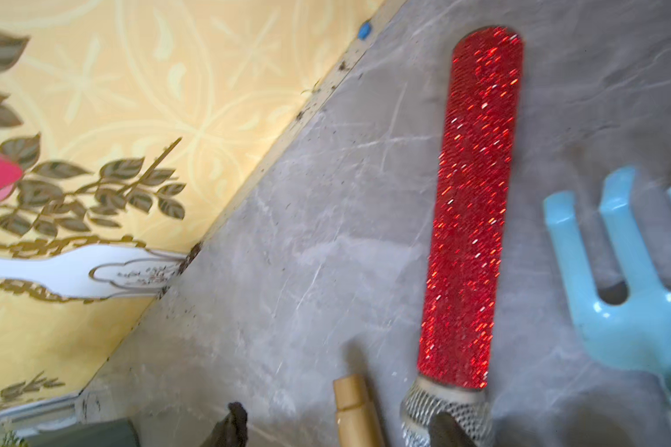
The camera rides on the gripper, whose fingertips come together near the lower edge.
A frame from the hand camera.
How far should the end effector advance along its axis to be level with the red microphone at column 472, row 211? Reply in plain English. Roughly 0.093 m ahead of the tips.
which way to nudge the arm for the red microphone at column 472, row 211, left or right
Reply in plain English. The answer is right.
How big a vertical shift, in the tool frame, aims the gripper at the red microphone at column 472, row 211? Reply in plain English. You need 0.037 m up.
